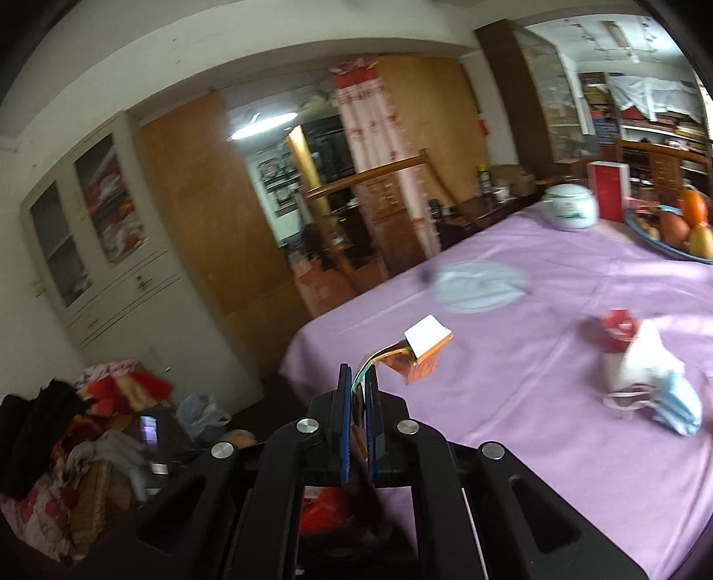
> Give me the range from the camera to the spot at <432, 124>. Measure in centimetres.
184.7 cm.
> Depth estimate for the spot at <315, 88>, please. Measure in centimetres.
230.4 cm.
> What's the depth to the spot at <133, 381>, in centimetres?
84.7 cm.
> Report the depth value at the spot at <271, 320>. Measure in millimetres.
1782 mm.
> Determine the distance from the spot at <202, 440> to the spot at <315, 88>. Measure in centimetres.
332.2 cm.
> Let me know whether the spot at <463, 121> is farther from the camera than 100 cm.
Yes.
